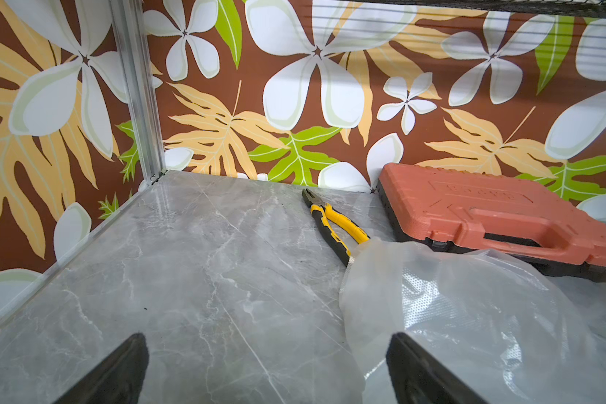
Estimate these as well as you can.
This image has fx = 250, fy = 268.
1. How far ahead of the fingertips is the orange toolbox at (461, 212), measured along the gripper's pointing direction? I need it in mm.
232
2. does the gripper need to shift left to line up with the orange toolbox
no
